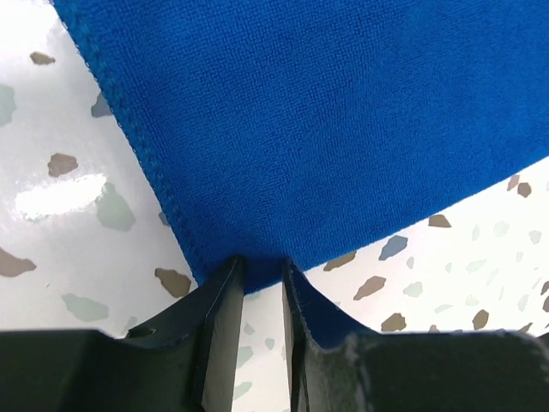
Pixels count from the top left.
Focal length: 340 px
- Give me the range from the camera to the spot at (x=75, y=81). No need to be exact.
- 11 cm
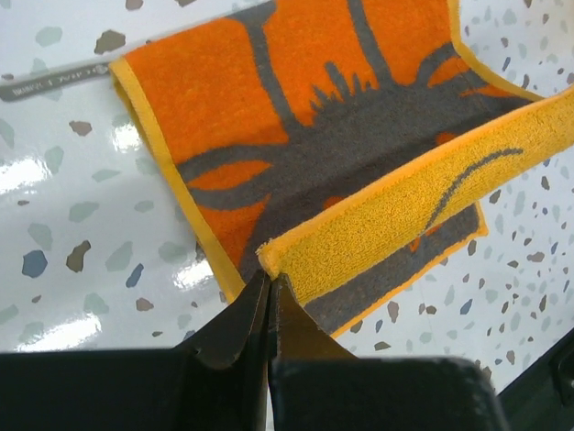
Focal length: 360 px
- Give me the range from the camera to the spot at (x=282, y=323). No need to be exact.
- 9 cm
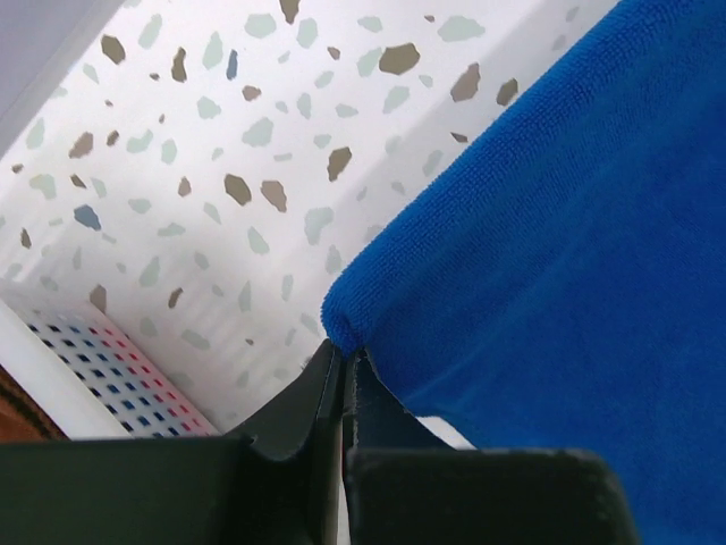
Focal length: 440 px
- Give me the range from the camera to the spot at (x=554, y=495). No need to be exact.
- 3 cm
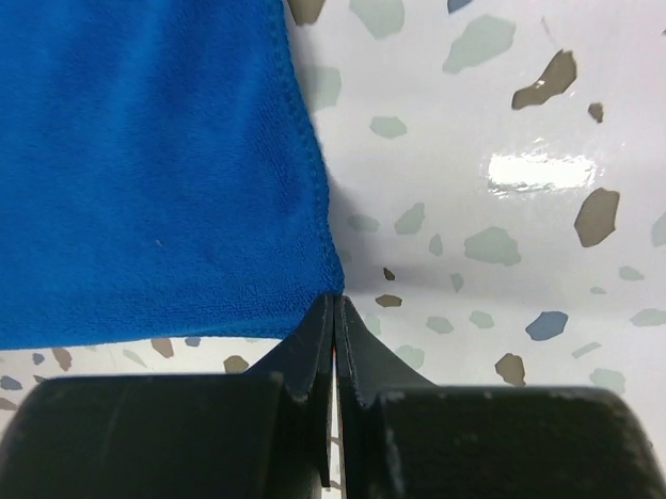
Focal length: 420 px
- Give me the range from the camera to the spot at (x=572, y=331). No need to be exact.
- 16 cm
